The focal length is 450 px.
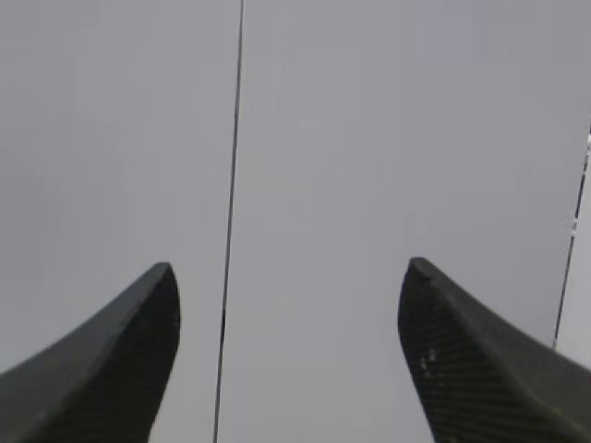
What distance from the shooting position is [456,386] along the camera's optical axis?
0.090 meters

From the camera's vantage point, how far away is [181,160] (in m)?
0.509

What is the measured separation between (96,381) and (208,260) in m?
0.467

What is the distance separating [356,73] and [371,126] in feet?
0.200

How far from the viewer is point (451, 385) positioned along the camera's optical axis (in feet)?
0.303

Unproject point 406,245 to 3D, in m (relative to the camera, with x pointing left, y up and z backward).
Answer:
(-0.130, -0.049, -0.540)

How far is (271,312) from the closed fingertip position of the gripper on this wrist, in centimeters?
44.1

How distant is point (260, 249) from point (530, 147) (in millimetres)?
333

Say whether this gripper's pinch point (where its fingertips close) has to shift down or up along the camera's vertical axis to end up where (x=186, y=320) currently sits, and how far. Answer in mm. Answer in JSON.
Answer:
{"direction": "down", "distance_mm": 114}

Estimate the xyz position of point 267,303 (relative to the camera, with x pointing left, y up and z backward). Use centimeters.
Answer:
(3.6, -11.9, -54.6)

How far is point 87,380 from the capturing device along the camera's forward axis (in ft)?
0.229

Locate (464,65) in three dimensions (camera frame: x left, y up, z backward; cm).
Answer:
(-18.4, 15.4, -50.4)

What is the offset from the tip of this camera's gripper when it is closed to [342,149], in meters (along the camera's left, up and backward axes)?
(-0.052, 0.088, -0.394)

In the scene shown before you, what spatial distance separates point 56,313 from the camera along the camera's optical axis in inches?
21.18

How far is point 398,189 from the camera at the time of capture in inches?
20.74

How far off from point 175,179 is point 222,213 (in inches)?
2.54

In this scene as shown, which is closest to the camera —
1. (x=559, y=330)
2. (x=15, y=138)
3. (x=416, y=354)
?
(x=416, y=354)

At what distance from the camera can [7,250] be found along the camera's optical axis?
523 mm

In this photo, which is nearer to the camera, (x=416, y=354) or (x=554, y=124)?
(x=416, y=354)

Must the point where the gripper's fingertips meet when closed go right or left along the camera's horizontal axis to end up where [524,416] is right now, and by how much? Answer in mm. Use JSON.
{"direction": "right", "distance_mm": 33}

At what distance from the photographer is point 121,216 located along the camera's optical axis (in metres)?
0.520

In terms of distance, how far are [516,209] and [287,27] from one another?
336 millimetres

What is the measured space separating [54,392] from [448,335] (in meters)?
0.071

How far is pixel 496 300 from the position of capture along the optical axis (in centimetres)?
55.6

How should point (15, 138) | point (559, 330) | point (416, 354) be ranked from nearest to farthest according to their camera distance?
1. point (416, 354)
2. point (15, 138)
3. point (559, 330)

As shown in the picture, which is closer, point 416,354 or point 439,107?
point 416,354
